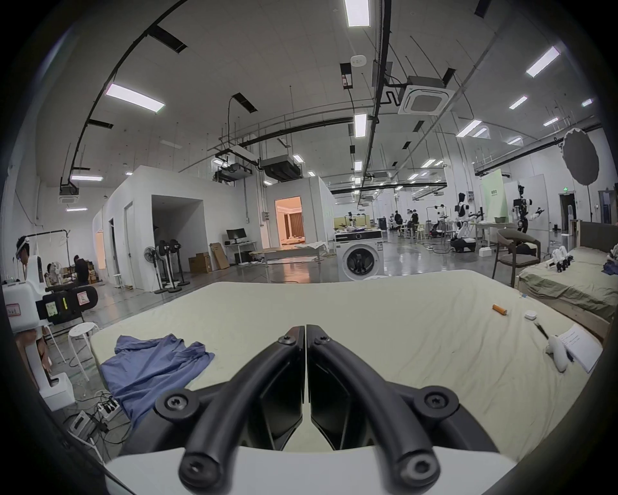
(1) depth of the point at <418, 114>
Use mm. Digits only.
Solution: 2840
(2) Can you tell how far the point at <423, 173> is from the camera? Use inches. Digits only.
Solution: 287.7
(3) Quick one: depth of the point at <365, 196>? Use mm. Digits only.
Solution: 8109
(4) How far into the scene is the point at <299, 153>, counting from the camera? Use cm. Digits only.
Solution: 882.6
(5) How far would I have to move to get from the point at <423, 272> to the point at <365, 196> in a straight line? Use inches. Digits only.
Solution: 236.5
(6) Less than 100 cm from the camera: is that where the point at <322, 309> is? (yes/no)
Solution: Yes
